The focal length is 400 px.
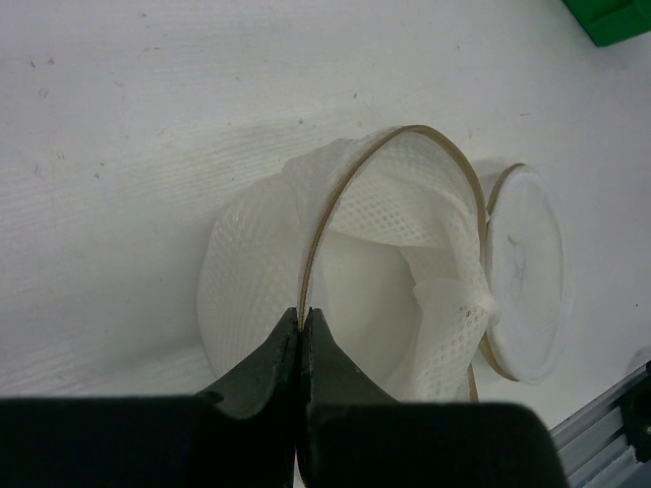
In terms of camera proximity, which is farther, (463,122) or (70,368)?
(463,122)

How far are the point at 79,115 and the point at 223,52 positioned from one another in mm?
84

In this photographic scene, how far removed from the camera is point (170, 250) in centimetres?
21.6

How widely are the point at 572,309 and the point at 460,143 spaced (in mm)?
191

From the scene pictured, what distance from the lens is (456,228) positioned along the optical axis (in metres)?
0.196

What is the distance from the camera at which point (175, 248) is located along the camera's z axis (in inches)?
8.55

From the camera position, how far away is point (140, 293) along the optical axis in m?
0.210

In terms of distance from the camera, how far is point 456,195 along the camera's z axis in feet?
0.637

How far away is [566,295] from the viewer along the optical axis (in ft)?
1.152

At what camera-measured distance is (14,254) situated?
18.8 cm

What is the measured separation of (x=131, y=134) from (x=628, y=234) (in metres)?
0.443

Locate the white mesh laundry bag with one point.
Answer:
[376, 295]

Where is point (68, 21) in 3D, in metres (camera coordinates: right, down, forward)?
(-0.131, -0.112, 0.195)

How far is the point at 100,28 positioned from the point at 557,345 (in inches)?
15.87

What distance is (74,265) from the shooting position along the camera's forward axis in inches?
7.78

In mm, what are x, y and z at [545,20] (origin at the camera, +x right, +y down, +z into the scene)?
(184, -195, 337)

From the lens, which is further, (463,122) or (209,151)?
(463,122)

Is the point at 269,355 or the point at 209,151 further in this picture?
the point at 209,151
